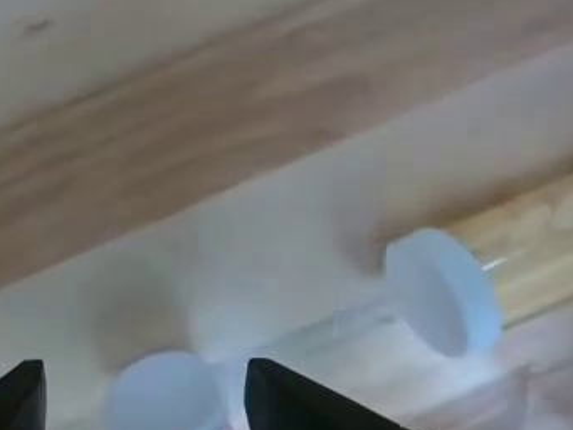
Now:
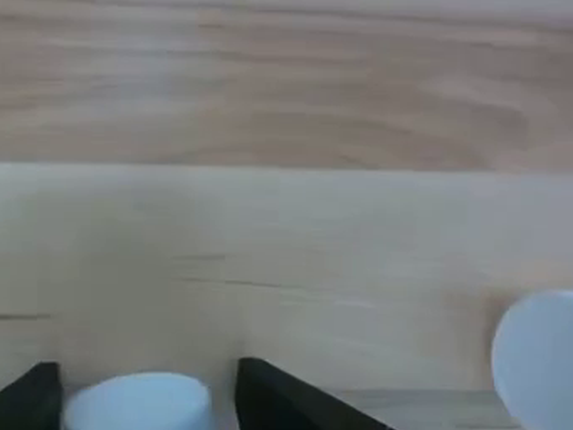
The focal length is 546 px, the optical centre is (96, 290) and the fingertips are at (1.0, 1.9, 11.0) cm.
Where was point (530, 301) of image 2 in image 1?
[399, 247]
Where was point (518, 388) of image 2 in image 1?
[408, 312]
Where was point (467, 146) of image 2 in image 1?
[310, 126]
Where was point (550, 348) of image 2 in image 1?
[418, 286]
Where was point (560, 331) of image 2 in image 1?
[422, 274]
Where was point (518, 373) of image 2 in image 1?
[405, 301]
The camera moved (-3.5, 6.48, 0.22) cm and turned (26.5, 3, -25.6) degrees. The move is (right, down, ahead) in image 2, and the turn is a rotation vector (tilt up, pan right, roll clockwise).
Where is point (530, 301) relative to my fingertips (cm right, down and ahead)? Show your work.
Same point in image 1: (399, 247)
Lens distortion: small
With the camera's turn undone = (399, 247) rotated by (-26.5, -3, 25.6) degrees = (328, 650)
Disparity in y = 650 − 301 = 349 px
Pixels from centre = 650 − 290 = 360 px
Depth = (focal length × move down − pixels from centre × move ahead) / disparity = (546 × 6.48 − 360 × 0.22) / 349 = (3538.08 − 79.2) / 349 = 3458.88 / 349 = 9.9 cm
Right of the camera = (x − centre x) × depth / focal length = (530 − 96) × 9.9 / 546 = 7.9 cm
Down from the camera = (y − centre y) × depth / focal length = (301 − 290) × 9.9 / 546 = 0.2 cm
From the fingertips = (right, down, depth) − fingertips = (7.9, 0.2, 9.9) − (1.0, 1.9, 11.0) = (6.9, -1.7, -1.1) cm
Between the fingers? no
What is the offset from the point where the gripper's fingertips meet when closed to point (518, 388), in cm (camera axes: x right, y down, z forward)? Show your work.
Same point in image 1: (408, 312)
Lens distortion: small
With the camera's turn undone = (408, 312) rotated by (-26.5, -3, 25.6) degrees = (322, 738)
Disparity in y = 738 − 388 = 350 px
Pixels from centre = 738 − 290 = 448 px
Depth = (focal length × move down − pixels from centre × move ahead) / disparity = (546 × 6.48 − 448 × 0.22) / 350 = (3538.08 − 98.56) / 350 = 3439.52 / 350 = 9.8 cm
Right of the camera = (x − centre x) × depth / focal length = (518 − 96) × 9.8 / 546 = 7.6 cm
Down from the camera = (y − centre y) × depth / focal length = (388 − 290) × 9.8 / 546 = 1.8 cm
From the fingertips = (right, down, depth) − fingertips = (7.6, 1.8, 9.8) − (1.0, 1.9, 11.0) = (6.6, -0.1, -1.2) cm
Between the fingers? no
